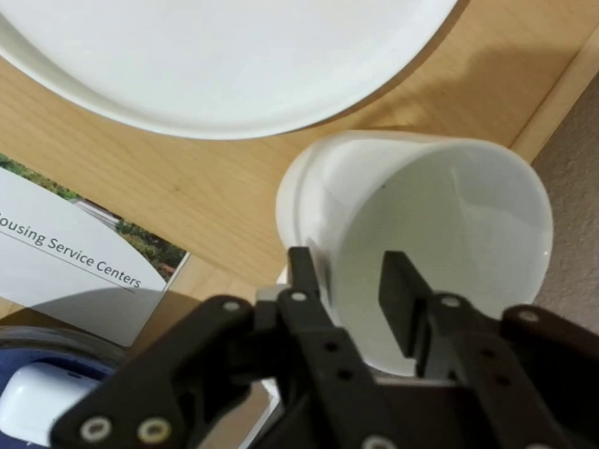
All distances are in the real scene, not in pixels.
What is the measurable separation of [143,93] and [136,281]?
0.120 metres

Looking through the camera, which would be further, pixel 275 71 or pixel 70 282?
pixel 70 282

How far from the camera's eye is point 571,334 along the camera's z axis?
0.116m

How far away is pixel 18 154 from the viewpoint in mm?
207

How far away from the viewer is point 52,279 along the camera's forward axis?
10.19 inches

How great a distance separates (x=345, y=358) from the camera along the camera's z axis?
94 millimetres

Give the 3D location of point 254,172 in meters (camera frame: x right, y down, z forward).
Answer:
(-0.024, -0.028, 0.243)

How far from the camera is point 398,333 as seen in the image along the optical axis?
155 mm

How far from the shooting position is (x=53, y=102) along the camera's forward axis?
0.670 feet

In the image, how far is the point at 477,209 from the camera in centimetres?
20.9

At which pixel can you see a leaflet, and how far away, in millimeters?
(29, 230), 247 millimeters

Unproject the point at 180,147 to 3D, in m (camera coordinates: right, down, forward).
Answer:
(-0.060, -0.039, 0.228)

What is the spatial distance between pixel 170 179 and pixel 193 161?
0.049 feet

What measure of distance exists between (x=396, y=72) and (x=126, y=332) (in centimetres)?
21.9

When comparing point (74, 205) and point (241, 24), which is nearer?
point (241, 24)

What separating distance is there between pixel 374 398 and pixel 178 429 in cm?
3.6

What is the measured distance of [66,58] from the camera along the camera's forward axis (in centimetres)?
19.4

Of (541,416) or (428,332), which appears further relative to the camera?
(428,332)

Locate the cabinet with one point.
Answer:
(203,193)
